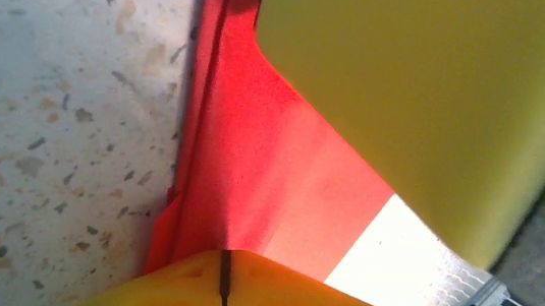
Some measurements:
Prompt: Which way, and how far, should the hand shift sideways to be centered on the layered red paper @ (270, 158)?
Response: Right by 0.4 inches

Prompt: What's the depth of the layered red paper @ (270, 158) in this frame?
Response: 3.3 inches

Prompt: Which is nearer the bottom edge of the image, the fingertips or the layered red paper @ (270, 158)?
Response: The fingertips

